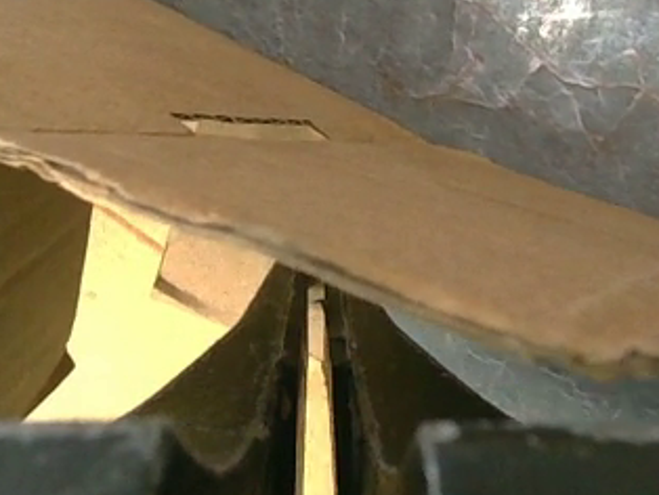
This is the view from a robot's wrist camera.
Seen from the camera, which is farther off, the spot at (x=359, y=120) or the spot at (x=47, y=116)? The spot at (x=359, y=120)
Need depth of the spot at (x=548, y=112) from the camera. Approximately 12.7cm
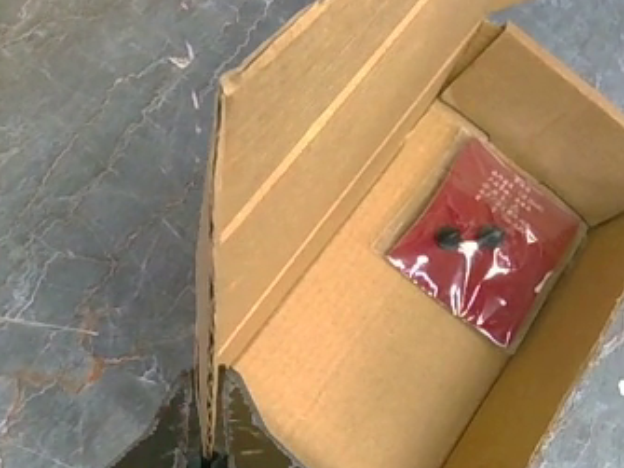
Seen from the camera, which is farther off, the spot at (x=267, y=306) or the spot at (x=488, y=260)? The spot at (x=488, y=260)
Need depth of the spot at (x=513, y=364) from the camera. Approximately 29.2cm
